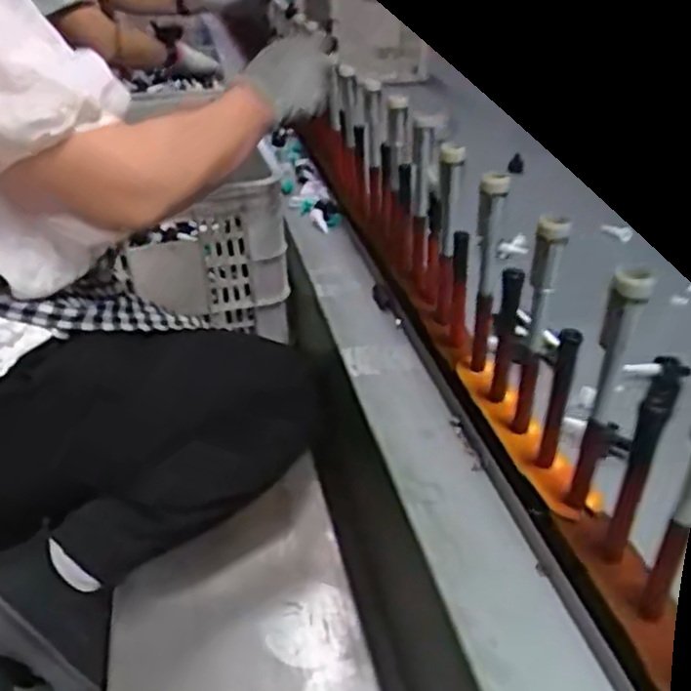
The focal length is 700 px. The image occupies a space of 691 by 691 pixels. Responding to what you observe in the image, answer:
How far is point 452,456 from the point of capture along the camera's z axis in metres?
0.69

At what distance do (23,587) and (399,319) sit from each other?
0.53 metres

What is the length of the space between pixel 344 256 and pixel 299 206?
0.798 ft

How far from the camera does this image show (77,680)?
70.2 centimetres

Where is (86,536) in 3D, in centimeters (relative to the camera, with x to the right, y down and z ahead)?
(-27.9, 20.5, 75.0)

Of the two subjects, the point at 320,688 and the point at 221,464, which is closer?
the point at 320,688

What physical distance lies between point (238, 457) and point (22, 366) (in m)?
0.24

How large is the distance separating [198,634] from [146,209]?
44.6 cm

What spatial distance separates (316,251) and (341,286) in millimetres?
115

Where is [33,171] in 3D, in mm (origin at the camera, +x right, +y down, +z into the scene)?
(-286, -160, 640)

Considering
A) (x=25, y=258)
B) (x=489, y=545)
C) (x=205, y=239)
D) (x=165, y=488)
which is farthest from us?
(x=205, y=239)

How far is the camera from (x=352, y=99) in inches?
48.56

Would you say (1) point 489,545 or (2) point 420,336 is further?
(2) point 420,336

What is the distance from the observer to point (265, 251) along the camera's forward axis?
104.6cm

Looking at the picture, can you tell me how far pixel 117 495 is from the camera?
75.5 centimetres

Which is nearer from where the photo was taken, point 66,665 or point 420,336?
point 66,665

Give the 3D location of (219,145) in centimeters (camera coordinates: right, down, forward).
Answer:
(-15.8, -24.9, 87.1)

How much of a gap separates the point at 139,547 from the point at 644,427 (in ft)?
1.80

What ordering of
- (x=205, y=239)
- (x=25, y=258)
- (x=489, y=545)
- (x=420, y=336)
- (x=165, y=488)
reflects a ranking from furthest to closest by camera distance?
(x=205, y=239) → (x=420, y=336) → (x=165, y=488) → (x=25, y=258) → (x=489, y=545)

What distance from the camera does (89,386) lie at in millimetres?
712

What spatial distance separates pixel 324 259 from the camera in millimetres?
1066

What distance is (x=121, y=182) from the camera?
2.023 ft

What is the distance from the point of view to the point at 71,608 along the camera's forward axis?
0.73m
